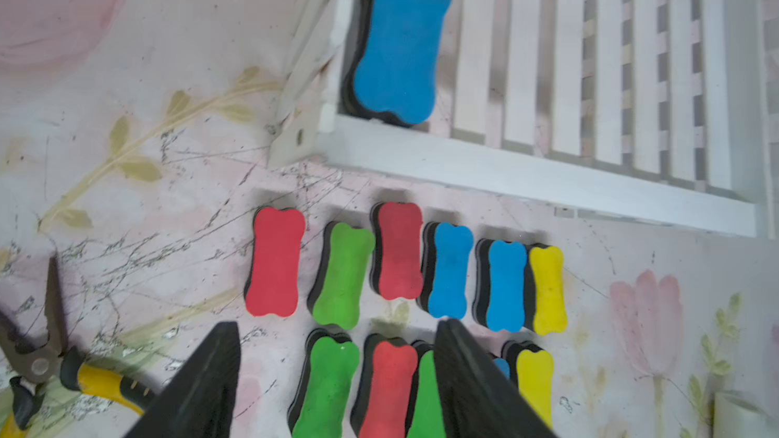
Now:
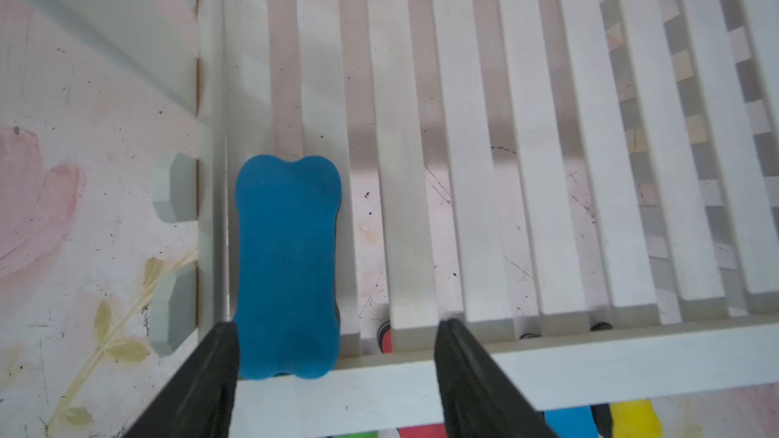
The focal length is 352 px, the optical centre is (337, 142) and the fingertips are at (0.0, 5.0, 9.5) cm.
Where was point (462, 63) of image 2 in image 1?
out of view
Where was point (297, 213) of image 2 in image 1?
[419, 2]
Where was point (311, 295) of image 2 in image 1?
[419, 64]
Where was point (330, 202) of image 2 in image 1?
[443, 3]
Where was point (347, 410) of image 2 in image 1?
[423, 161]
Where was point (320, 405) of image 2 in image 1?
[405, 152]
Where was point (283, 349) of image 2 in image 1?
[394, 95]
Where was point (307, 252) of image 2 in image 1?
[422, 32]
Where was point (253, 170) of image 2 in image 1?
out of view
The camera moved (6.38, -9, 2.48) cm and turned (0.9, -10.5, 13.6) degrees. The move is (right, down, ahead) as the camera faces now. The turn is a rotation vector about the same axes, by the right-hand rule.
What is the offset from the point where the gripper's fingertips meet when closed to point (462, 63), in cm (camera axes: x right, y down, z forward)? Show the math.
Match in image 1: out of view, so can't triangulate
Estimated depth ≈ 15.7 cm
Right of the camera ≈ 5.6 cm
Down from the camera ≈ -3.3 cm
From the fingertips = (right, down, depth) − fingertips = (5.6, -3.3, 15.7) − (0.0, 5.0, 9.5) = (5.6, -8.3, 6.2) cm
Between the fingers? no
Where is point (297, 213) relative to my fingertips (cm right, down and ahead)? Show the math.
Match in image 1: (419, 2)
Lens distortion: small
Corrected for the turn = (419, 2) rotated by (-0.9, 10.5, -13.6) degrees = (452, -23)
Disparity in y = -23 − 213 = -236 px
Pixels from centre = -23 − 142 = -165 px
Depth = (focal length × move down − pixels from centre × move ahead) / disparity = (352 × (-9) − (-165) × 2.48) / (-236) = (-3168 − (-409.2)) / (-236) = -2758.8 / (-236) = 11.7 cm
Right of the camera ≈ -1.3 cm
Down from the camera ≈ 2.2 cm
From the fingertips = (right, down, depth) − fingertips = (-1.3, 2.2, 11.7) − (0.0, 5.0, 9.5) = (-1.3, -2.8, 2.2) cm
Between the fingers? no
